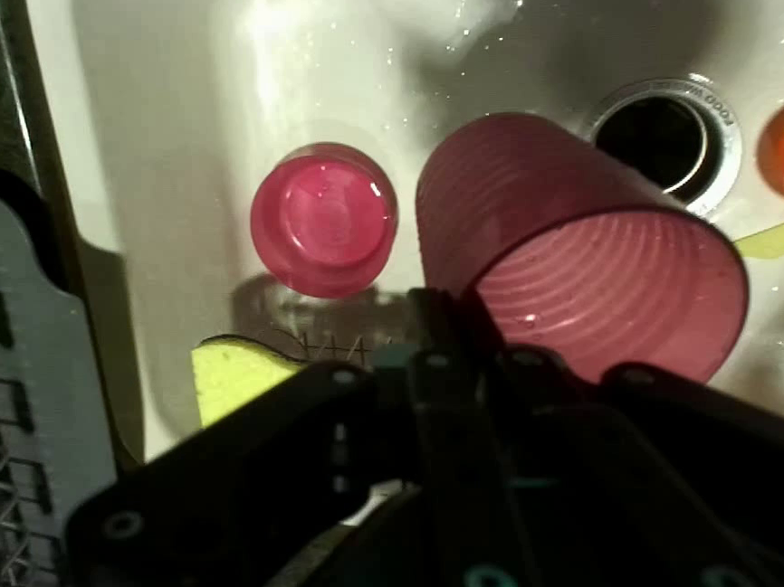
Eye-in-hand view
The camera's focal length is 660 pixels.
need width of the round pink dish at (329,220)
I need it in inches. About 4.8 in.
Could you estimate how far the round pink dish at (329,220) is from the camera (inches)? About 22.6 in.
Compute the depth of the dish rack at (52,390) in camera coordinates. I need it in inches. About 16.4 in.
